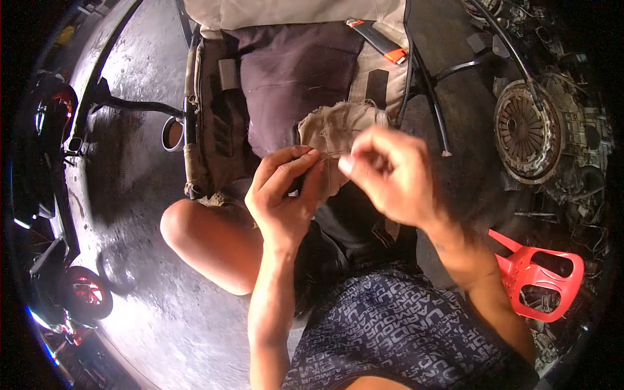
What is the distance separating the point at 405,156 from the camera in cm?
17.1

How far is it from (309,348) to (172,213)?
0.298m

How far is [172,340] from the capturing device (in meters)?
0.828

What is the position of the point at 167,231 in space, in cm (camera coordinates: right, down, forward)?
(-23.5, 5.0, 25.0)

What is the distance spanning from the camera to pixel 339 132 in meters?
0.252

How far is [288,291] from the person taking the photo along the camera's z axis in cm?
28.4

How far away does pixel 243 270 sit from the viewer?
295 mm

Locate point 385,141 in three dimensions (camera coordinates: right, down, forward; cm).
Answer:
(6.8, -5.7, 18.0)

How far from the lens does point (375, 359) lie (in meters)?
0.173

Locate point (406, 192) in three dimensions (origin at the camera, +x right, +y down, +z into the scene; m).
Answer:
(0.086, -0.007, 0.174)

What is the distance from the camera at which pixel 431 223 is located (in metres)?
0.189

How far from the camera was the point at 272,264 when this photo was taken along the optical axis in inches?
10.11

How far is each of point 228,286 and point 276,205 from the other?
209 millimetres

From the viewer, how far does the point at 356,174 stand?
0.651 ft
